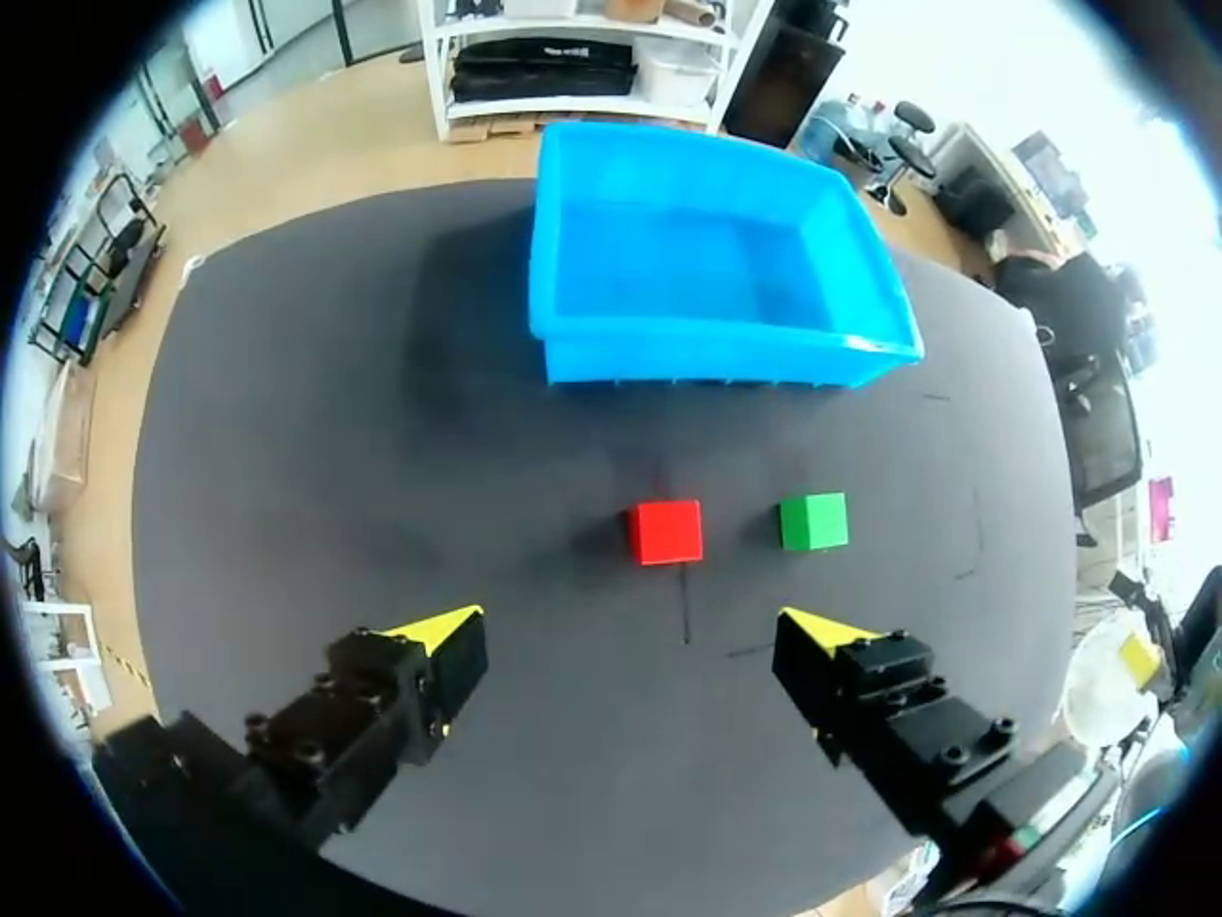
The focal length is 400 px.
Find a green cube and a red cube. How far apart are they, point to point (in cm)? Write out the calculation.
Green cube: at (812, 522), depth ≈ 20.1 cm
Red cube: at (663, 532), depth ≈ 18.9 cm
Gap across the image ≈ 8.3 cm
Depth gap = 20.1 − 18.9 = 1.2 cm
Distance = √(gap across the image² + depth gap²) = √(8.3² + 1.2²) = 8.4 cm
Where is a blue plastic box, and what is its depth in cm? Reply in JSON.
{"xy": [707, 358], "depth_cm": 20.1}
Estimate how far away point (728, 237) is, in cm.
26.3
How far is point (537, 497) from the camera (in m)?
0.211
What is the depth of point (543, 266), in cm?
15.8
